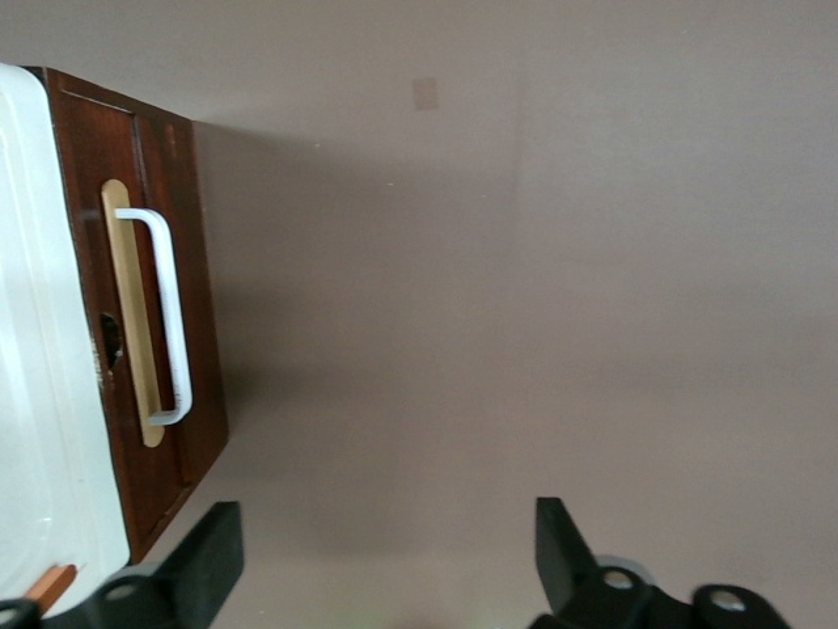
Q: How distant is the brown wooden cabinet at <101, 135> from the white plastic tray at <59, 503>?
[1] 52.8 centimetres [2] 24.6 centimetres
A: [2]
